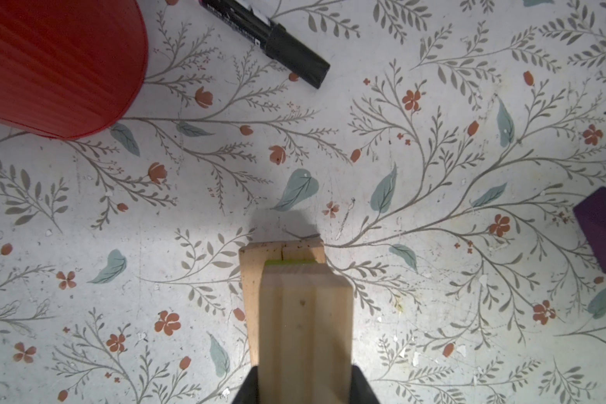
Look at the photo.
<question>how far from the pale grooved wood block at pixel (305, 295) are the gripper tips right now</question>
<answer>36mm.</answer>
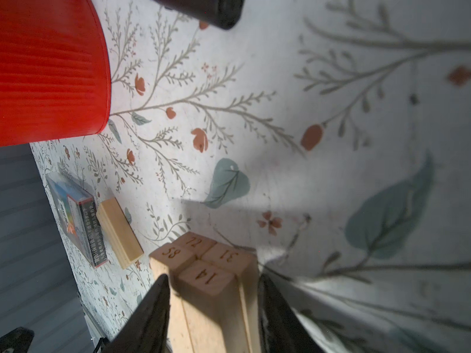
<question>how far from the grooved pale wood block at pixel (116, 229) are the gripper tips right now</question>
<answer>122mm.</answer>
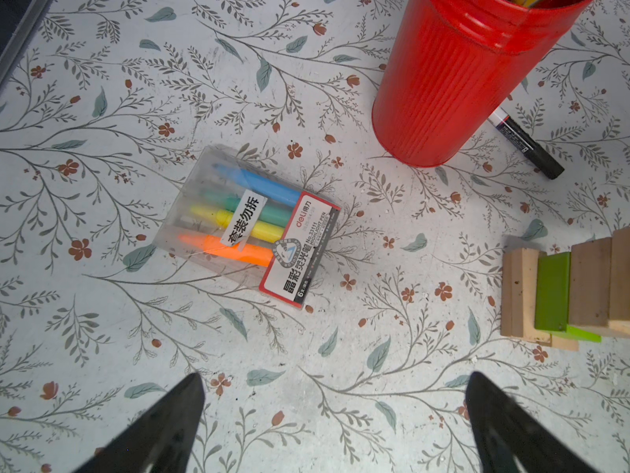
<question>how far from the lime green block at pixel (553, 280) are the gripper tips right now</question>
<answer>222mm.</answer>
